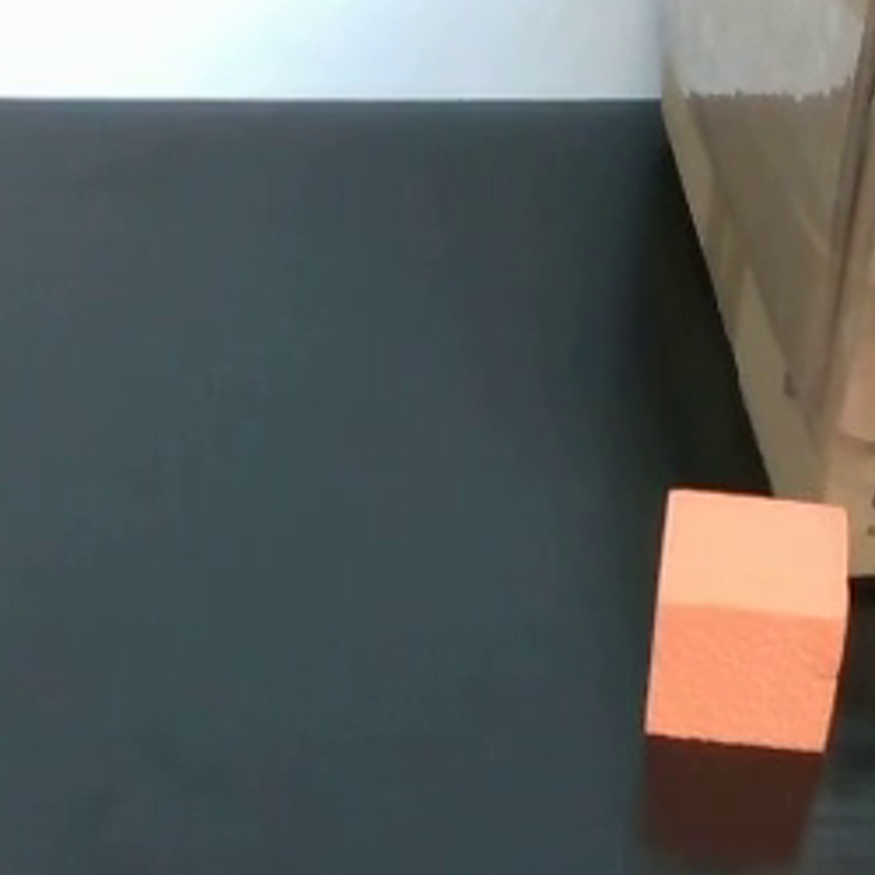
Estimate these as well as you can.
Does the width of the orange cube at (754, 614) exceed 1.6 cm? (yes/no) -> yes
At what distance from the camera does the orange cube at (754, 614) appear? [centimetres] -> About 40.9 cm from the camera.
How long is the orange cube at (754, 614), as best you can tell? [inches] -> Looks like 2.0 in.
